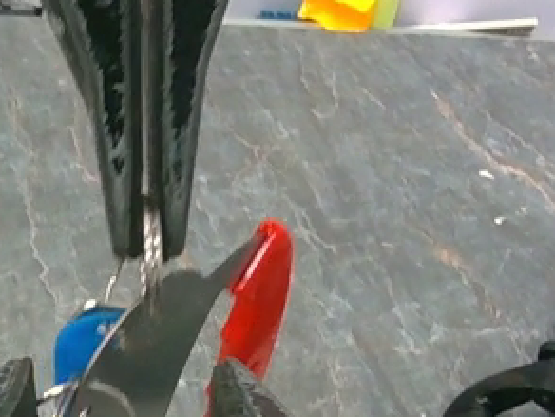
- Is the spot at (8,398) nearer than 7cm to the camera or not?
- No.
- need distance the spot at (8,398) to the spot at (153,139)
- 4.8cm.
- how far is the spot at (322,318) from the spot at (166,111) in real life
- 36.8cm.
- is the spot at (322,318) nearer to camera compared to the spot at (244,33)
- Yes.
